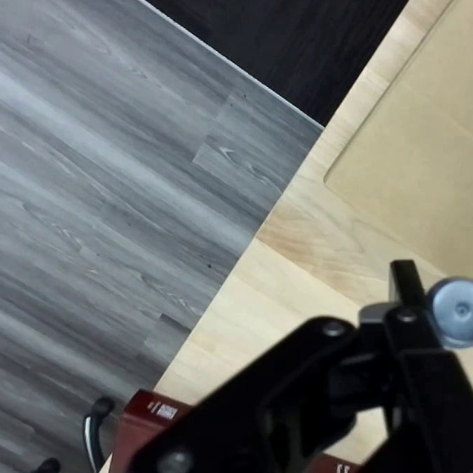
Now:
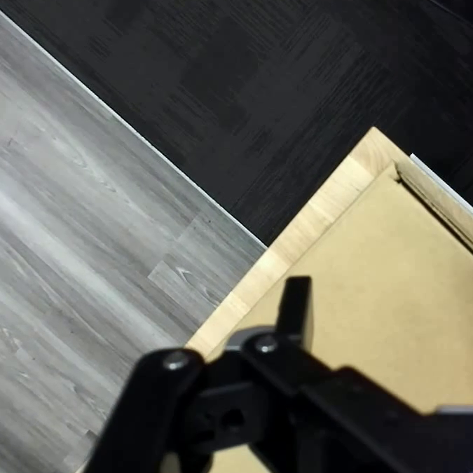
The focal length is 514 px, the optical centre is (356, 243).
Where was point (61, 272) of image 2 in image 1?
[107, 167]
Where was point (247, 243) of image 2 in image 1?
[286, 113]
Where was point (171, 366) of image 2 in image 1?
on the gripper
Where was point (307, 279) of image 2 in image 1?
moved
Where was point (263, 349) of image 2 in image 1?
on the gripper
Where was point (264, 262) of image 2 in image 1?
[397, 26]
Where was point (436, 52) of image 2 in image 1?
out of view
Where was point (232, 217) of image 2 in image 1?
[268, 88]
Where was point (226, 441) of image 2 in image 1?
on the gripper
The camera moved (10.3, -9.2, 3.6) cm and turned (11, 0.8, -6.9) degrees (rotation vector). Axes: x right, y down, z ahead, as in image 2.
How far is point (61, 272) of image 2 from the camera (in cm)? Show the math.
Same point in image 1: (107, 167)
Lens distortion: small
Without the rotation = (107, 167) rotated by (-11, -0.8, 6.9) degrees = (107, 236)
Disparity in x = 107 − 61 = 46 px
Pixels from centre = 107 − 356 = -249 px
Depth = (focal length × move right − pixels from centre × move ahead) ÷ disparity = (514 × 10.3 − (-249) × 3.6) ÷ 46 = (5294.2 − (-896.4)) ÷ 46 = 6190.6 ÷ 46 = 134.6 cm
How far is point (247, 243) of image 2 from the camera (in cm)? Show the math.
Same point in image 1: (286, 113)
Lens distortion: small
Without the rotation = (286, 113) rotated by (-11, -0.8, 6.9) degrees = (291, 206)
Disparity in x = 291 − 247 = 44 px
Pixels from centre = 291 − 356 = -65 px
Depth = (focal length × move right − pixels from centre × move ahead) ÷ disparity = (514 × 10.3 − (-65) × 3.6) ÷ 44 = (5294.2 − (-234)) ÷ 44 = 5528.2 ÷ 44 = 125.6 cm
